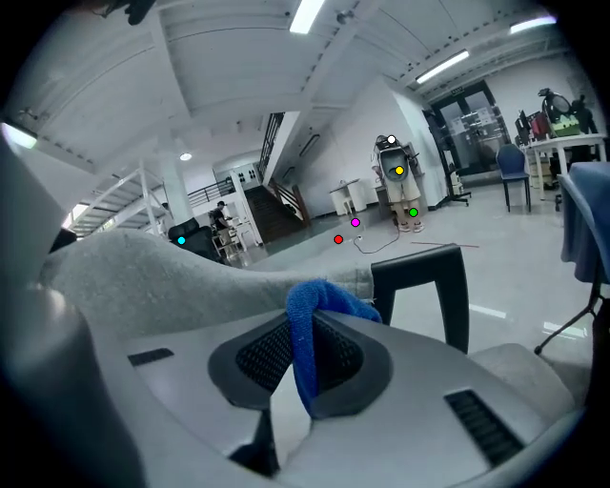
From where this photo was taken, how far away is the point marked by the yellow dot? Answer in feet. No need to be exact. Somewhere near 5 feet.
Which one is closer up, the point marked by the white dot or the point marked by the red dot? The point marked by the white dot, I think.
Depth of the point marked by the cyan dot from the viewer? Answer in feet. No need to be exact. That's 4 feet.
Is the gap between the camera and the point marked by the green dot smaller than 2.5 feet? No
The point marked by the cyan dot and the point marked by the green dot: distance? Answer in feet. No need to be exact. I'd say 9 feet.
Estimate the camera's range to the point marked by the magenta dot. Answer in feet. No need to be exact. 9 feet from the camera.
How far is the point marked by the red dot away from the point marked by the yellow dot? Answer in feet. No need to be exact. That's roughly 5 feet.
